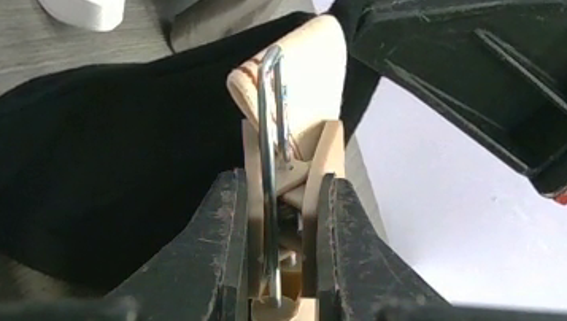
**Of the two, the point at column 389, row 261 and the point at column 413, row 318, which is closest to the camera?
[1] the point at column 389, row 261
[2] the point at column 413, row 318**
2

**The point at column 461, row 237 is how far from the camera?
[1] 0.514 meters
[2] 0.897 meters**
2

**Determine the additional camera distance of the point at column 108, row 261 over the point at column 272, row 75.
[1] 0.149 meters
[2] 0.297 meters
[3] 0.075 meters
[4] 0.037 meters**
3

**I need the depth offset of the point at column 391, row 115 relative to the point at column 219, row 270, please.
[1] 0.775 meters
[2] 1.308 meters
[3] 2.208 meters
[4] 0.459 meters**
1

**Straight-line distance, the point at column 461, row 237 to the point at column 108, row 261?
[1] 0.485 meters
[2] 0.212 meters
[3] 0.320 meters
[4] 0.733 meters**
4

